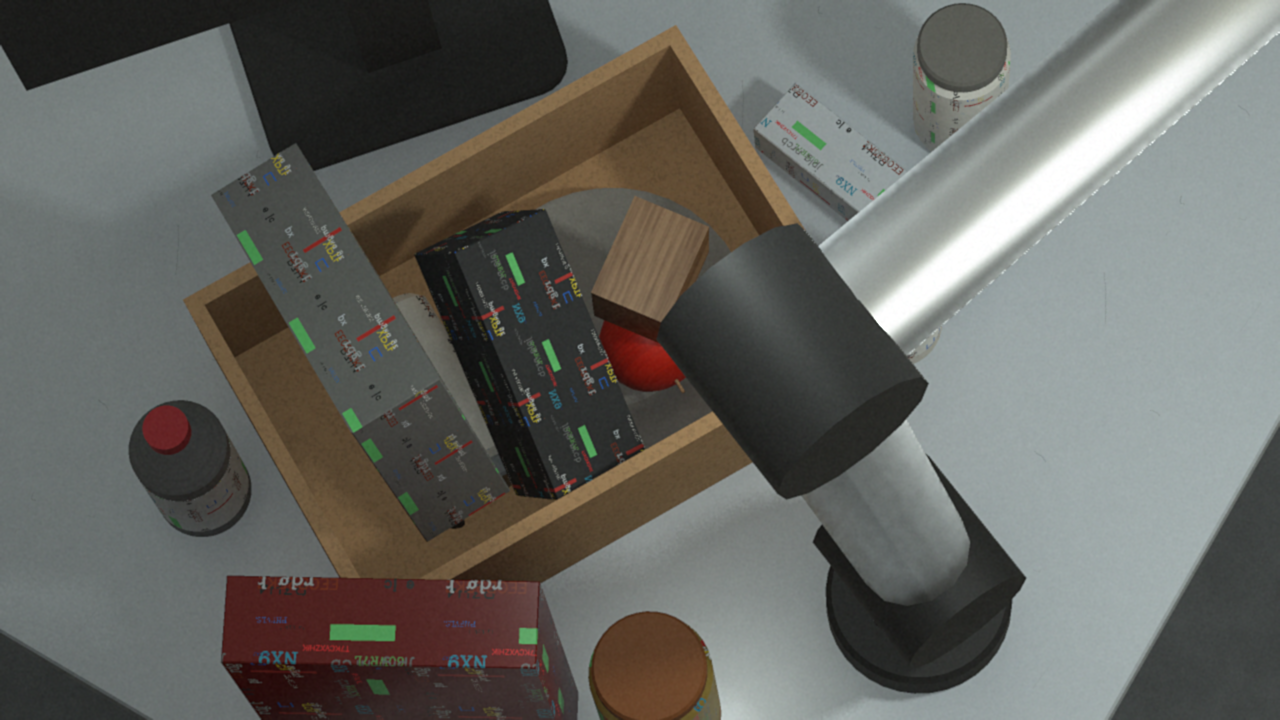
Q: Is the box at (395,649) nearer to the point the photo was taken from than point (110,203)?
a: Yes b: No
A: a
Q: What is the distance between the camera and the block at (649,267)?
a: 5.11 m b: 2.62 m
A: b
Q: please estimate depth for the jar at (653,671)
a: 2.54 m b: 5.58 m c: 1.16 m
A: a
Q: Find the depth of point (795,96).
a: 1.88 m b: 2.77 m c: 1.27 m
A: b
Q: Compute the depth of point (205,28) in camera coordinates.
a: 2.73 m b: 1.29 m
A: a
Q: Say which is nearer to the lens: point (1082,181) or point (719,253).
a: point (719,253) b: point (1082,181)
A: b
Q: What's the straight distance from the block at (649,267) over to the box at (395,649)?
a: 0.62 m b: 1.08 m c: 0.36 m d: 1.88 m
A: c
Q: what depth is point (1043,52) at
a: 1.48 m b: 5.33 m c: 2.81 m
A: c
